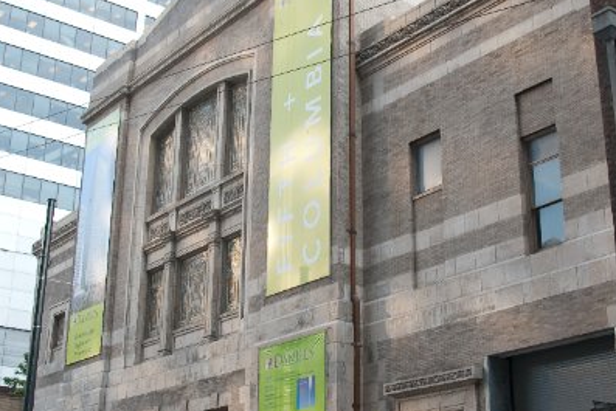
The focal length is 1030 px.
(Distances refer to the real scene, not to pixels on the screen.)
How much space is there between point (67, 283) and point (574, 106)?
93.0 feet

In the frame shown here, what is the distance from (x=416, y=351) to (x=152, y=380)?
42.5 feet

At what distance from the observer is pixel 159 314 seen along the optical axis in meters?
36.3

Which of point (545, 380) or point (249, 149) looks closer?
point (545, 380)

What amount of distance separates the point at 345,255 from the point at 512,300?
5677mm

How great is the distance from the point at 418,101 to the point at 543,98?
4419mm

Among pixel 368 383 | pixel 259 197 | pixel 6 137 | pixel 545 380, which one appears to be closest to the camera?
pixel 545 380

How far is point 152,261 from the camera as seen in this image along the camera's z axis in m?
37.0

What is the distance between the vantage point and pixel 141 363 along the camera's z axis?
117 ft

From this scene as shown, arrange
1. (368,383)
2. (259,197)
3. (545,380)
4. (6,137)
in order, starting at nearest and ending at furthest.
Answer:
(545,380), (368,383), (259,197), (6,137)

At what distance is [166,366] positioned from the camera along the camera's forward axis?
34.1 meters

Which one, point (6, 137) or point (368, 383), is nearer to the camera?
point (368, 383)

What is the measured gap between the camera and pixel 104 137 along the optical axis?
41.2 meters

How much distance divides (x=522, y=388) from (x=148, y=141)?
66.8 feet

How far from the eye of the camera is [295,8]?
3094cm

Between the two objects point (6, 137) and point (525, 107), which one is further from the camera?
point (6, 137)

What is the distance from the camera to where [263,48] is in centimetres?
3253

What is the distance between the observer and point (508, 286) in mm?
22612

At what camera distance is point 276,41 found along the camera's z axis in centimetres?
3152

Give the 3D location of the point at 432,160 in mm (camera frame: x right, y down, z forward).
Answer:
(3193, -1159, 26241)

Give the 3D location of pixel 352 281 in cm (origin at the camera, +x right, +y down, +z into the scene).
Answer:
(117, 197, 2661)

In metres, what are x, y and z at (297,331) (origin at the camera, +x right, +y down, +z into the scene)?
(-0.28, 3.35, 27.46)

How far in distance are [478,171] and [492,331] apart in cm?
390
